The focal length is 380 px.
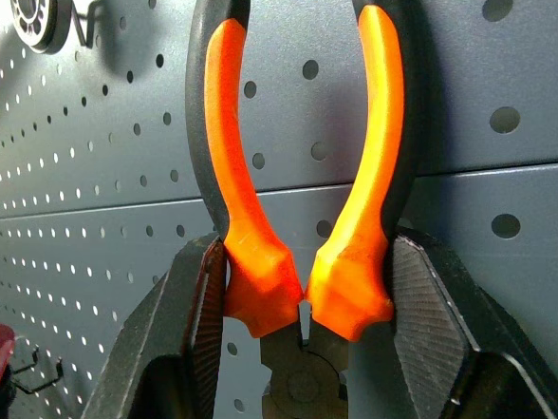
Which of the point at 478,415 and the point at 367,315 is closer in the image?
the point at 478,415

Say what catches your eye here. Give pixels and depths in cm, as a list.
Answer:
- pliers [262, 258]: 8.3 cm

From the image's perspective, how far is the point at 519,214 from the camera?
0.089m

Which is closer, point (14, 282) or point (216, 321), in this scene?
point (216, 321)

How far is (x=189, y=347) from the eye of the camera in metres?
0.061

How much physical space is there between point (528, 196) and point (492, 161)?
1.1 cm

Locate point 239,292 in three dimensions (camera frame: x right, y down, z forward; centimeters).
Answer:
(-0.9, 1.9, 8.5)

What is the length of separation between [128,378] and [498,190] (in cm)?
8.8

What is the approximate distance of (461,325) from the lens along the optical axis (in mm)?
62

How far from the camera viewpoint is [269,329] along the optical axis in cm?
8.6

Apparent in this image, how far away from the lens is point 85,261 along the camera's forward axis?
0.753ft

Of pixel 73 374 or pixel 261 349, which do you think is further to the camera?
pixel 73 374

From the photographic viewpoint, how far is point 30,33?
0.181 m

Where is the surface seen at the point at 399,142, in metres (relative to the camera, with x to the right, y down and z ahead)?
(0.026, -0.014, 0.082)

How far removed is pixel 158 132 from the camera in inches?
6.69

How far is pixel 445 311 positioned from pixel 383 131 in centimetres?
3.9

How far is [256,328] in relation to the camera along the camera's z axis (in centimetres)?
8.6
